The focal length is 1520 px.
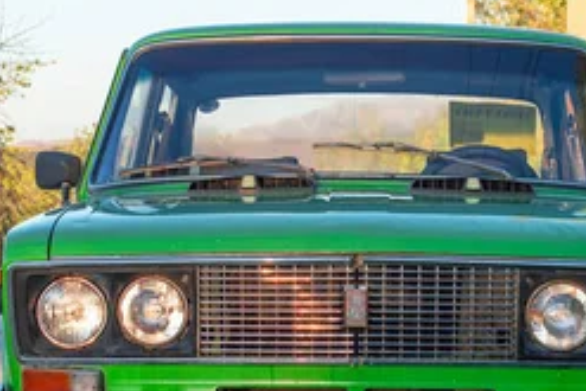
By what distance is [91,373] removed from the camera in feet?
13.0

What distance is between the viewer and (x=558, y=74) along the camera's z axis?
17.6 ft

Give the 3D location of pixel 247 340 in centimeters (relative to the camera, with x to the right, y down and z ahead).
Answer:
(-12, 38, 395)

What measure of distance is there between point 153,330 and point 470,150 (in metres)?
1.58

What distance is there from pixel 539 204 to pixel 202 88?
4.63ft

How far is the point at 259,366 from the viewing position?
3923 millimetres

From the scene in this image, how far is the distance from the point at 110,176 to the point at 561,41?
167cm

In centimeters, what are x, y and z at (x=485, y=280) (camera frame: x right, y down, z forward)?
(50, 22, 394)

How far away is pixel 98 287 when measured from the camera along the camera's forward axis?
13.2ft

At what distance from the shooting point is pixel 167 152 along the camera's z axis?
5.35m

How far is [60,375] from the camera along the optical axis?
3.99m

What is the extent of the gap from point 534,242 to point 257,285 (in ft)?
2.40

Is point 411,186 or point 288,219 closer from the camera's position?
point 288,219

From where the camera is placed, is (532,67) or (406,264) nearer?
(406,264)

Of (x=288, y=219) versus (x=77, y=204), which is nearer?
(x=288, y=219)

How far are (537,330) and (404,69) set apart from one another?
1.62 metres

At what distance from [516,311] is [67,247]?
1.19m

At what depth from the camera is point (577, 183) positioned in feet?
16.4

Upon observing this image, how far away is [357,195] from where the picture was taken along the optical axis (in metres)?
4.59

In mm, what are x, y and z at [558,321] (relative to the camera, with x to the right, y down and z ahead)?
(691, 326, 3927)

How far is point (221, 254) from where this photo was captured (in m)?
3.96
